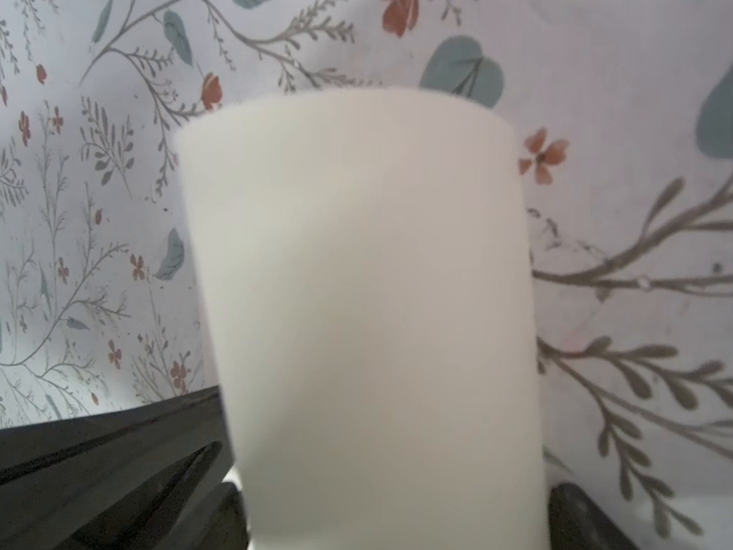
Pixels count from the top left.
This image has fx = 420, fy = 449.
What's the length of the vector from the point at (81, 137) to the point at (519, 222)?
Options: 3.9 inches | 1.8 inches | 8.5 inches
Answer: 8.5 inches
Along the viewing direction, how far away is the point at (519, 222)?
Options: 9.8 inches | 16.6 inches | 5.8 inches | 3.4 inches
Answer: 3.4 inches
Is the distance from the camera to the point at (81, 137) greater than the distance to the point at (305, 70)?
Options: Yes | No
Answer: Yes
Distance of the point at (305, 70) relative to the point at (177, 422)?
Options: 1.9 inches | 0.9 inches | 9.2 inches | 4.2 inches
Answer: 4.2 inches
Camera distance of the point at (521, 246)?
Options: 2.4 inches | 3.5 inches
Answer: 3.5 inches
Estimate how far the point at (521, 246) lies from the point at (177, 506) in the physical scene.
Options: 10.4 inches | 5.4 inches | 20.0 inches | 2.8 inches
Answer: 5.4 inches
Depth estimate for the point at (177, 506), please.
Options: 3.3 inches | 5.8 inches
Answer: 5.8 inches
